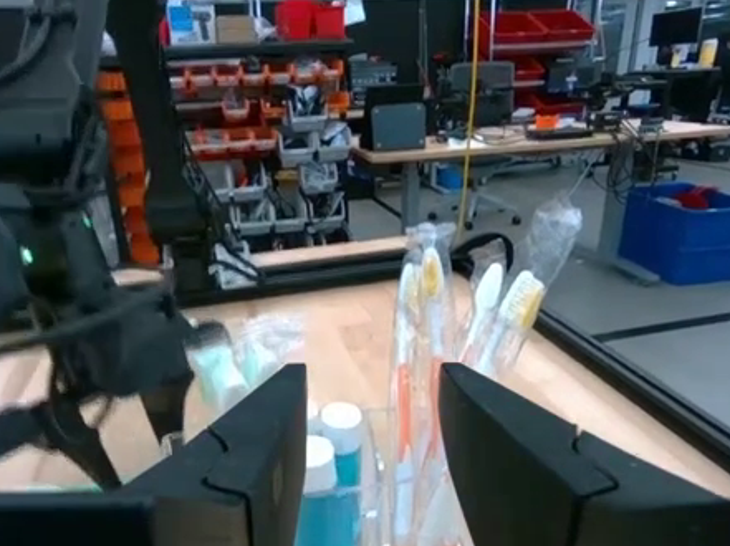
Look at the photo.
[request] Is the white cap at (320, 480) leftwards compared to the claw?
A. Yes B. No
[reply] A. Yes
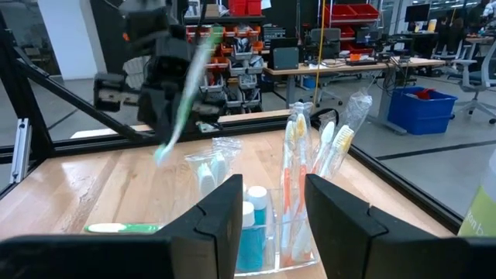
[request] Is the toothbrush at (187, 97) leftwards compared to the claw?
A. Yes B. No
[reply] A. Yes
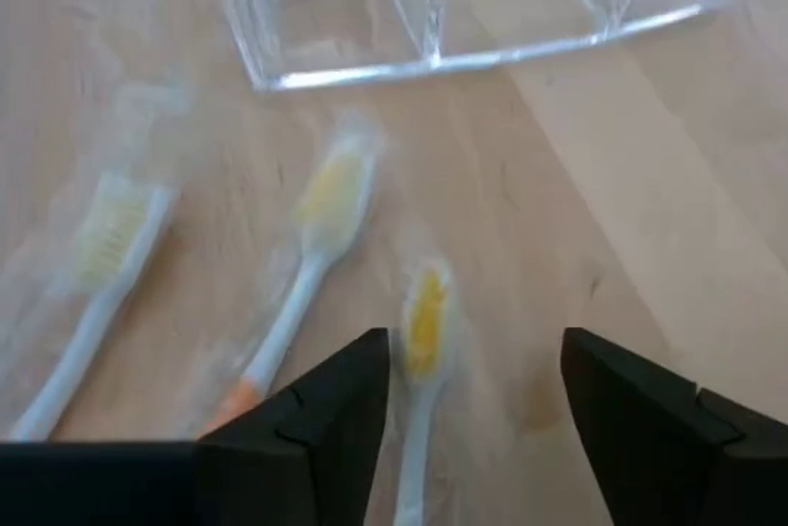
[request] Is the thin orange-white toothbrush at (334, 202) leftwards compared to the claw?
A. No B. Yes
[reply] B. Yes
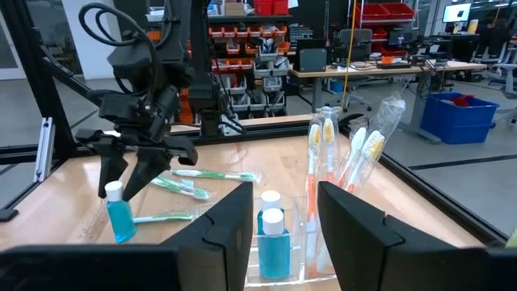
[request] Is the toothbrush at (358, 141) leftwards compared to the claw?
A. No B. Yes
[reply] A. No
